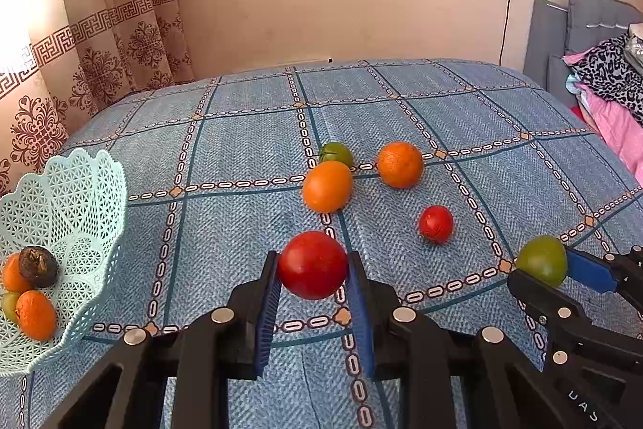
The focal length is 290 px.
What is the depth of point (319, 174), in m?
0.21
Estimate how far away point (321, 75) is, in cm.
42.7
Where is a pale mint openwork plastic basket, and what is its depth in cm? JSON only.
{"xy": [72, 189], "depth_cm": 21.7}
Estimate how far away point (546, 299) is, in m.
0.10
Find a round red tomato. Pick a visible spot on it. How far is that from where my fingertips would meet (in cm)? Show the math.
Where the fingertips would meet: at (310, 264), depth ≈ 13.1 cm
Round red tomato: at (312, 265), depth ≈ 10.6 cm
Ahead = object depth − fingertip depth = 10.6 − 13.1 = -2.5 cm
Right of the fingertips ≈ 0.1 cm
Down from the fingertips ≈ -0.6 cm
Distance = √(ahead² + right² + down²) = √((-2.5)² + 0.1² + (-0.6)²) = 2.6 cm
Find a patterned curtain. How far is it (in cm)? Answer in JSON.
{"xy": [91, 65], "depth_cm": 47.3}
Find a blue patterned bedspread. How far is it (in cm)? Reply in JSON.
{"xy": [238, 160], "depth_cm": 27.4}
